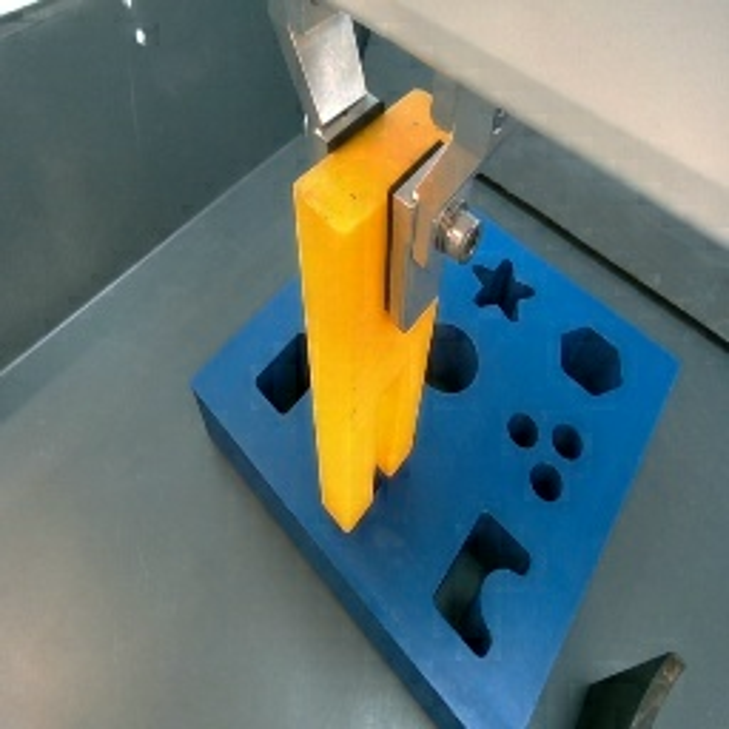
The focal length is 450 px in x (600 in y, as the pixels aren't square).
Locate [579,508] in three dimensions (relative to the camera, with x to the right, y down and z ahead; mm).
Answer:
(124, 60, 245)

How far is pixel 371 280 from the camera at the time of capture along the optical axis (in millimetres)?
129

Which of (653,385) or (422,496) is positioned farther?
(653,385)

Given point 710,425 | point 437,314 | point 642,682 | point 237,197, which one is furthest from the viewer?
point 237,197

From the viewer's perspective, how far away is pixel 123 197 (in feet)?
1.20

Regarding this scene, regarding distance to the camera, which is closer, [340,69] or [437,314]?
[340,69]

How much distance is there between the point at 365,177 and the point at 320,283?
0.03 m

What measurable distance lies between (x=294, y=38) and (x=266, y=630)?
9.29 inches

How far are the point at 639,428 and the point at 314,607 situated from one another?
0.700 ft

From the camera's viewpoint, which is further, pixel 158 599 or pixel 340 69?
pixel 158 599

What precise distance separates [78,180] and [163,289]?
0.09 meters

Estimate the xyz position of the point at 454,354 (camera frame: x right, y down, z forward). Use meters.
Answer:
(0.069, -0.005, 0.315)

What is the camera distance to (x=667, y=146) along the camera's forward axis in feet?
0.20

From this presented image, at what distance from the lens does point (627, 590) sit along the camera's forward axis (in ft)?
0.90

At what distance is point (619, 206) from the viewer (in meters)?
0.39

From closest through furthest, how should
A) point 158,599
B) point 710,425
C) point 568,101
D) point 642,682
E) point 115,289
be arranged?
1. point 568,101
2. point 642,682
3. point 158,599
4. point 710,425
5. point 115,289

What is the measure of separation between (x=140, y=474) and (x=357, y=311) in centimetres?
23.5

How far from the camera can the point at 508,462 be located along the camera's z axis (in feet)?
0.84

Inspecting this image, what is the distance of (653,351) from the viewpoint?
0.29 metres

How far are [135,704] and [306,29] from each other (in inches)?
10.43

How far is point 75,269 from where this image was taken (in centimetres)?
35.3

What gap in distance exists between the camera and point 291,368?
305 mm

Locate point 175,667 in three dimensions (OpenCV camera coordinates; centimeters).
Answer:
(-10.3, 12.9, 25.0)
